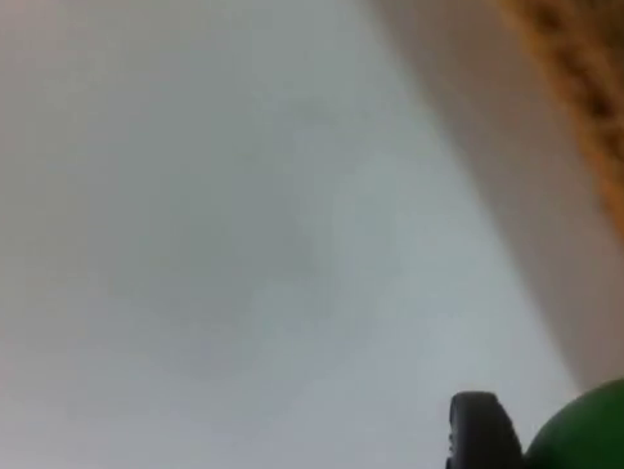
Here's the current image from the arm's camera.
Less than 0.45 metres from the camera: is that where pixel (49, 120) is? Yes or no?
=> Yes.
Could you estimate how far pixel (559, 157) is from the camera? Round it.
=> The camera is 26 centimetres from pixel (559, 157).
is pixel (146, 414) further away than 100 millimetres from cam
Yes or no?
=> Yes.
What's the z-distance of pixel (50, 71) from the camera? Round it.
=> It's 23 centimetres away.
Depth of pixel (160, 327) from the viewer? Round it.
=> Estimated at 24 centimetres.
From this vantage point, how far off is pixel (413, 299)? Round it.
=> Its depth is about 26 centimetres.
